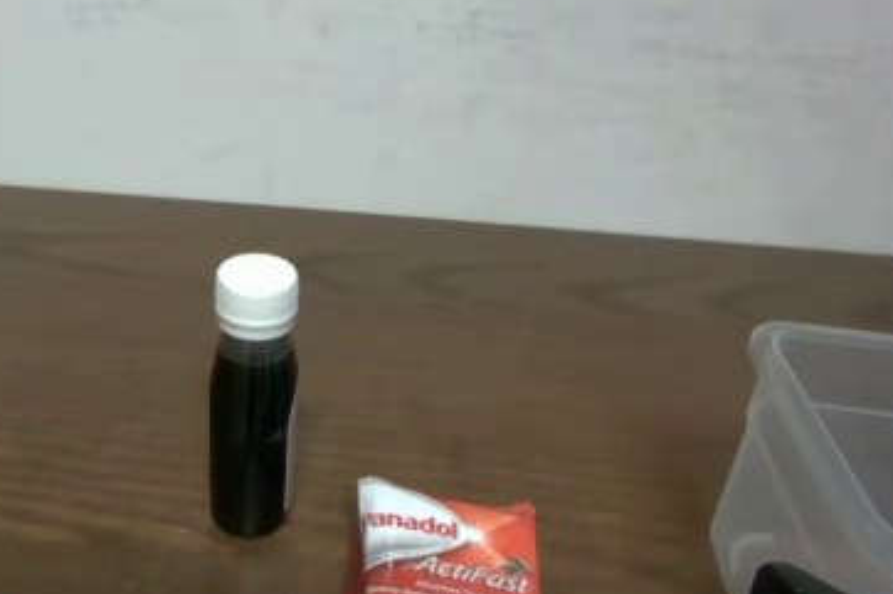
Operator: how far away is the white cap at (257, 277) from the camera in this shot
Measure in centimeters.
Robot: 28.1 cm
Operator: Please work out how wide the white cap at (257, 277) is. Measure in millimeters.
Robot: 28 mm
